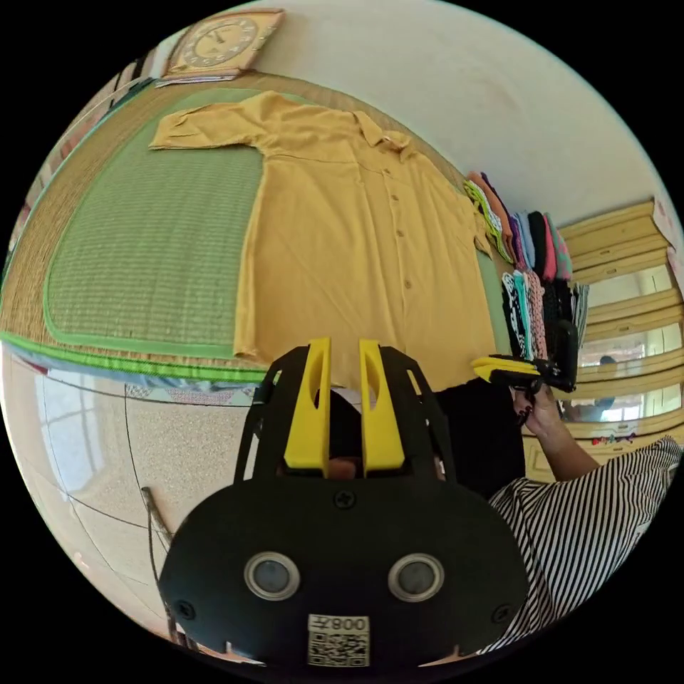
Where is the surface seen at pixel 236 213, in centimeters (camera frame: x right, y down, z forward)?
(-15.0, -18.3, 21.0)

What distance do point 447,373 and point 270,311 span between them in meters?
0.310

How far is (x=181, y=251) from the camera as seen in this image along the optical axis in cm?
17.7

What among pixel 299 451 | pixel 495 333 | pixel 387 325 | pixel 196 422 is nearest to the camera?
pixel 299 451

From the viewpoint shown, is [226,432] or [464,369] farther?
[226,432]

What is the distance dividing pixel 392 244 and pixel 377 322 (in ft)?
0.523

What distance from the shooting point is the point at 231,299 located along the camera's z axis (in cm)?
19.9

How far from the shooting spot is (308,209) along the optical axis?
25.4 centimetres

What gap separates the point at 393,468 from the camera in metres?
0.061

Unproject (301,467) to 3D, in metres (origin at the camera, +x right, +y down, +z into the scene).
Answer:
(-0.015, 0.041, 0.061)

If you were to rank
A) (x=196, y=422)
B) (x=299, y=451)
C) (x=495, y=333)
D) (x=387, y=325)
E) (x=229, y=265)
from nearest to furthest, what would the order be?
1. (x=299, y=451)
2. (x=229, y=265)
3. (x=387, y=325)
4. (x=495, y=333)
5. (x=196, y=422)

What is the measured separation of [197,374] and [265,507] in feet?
0.637

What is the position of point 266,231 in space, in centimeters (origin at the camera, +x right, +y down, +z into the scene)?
(-10.4, -15.0, 22.1)

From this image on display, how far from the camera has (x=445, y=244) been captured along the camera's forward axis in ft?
1.350

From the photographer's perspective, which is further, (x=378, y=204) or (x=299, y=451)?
(x=378, y=204)

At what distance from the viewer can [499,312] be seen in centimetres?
55.4

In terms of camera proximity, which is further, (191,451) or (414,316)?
(191,451)

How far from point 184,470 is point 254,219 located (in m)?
0.942

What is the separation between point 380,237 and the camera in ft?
1.029

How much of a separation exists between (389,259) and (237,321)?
253 mm

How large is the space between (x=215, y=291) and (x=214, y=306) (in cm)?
1.8

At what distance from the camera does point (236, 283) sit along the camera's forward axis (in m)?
0.203

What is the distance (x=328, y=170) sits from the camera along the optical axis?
28.2 cm
